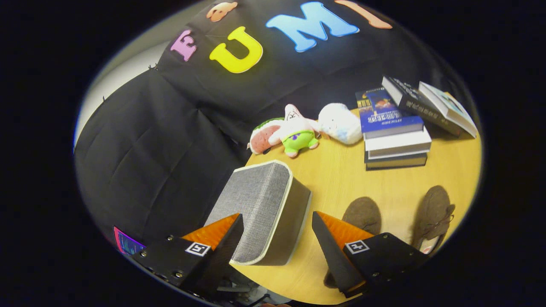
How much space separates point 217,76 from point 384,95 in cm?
89.0

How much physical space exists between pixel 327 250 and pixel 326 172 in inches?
13.36

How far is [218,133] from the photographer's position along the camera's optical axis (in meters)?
1.089

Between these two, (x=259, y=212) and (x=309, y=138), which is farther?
(x=309, y=138)

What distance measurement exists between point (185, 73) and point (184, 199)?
1063 millimetres

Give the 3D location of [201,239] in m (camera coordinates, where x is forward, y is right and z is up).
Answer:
(0.079, -0.058, -0.071)

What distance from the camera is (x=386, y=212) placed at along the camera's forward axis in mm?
210

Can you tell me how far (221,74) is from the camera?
0.661 metres

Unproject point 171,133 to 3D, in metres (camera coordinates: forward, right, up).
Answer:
(0.796, -0.775, 0.218)

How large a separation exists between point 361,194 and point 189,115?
3.951ft

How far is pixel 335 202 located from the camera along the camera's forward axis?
31.6 centimetres

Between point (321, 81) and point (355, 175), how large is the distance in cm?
52.3

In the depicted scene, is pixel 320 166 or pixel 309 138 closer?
pixel 320 166

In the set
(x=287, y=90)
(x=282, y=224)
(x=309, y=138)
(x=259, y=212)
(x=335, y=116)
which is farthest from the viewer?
(x=287, y=90)

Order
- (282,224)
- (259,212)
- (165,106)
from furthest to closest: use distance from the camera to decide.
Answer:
(165,106) → (282,224) → (259,212)

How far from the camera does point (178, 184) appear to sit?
78.1cm

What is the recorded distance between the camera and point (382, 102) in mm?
290

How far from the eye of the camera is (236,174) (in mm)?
382

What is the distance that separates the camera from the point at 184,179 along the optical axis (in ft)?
2.718

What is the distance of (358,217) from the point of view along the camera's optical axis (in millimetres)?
250

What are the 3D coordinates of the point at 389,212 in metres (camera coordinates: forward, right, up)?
(0.204, 0.241, -0.131)

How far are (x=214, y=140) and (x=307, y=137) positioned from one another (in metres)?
0.837
